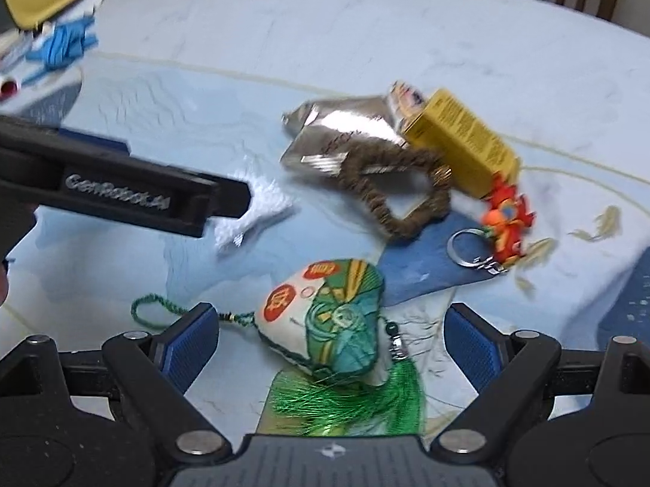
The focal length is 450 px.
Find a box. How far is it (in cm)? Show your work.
Location: (447, 127)
Edges: (422, 109), (493, 175)
Size in the image = √((493 − 422)² + (175 − 109)²) = 97 px
Real size ≈ 6.2 cm
Depth = focal length × real size / size in the image = 450 × 6.2 / 97 = 28.8 cm
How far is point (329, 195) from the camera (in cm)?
30.8
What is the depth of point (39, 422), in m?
0.052
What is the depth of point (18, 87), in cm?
45.3
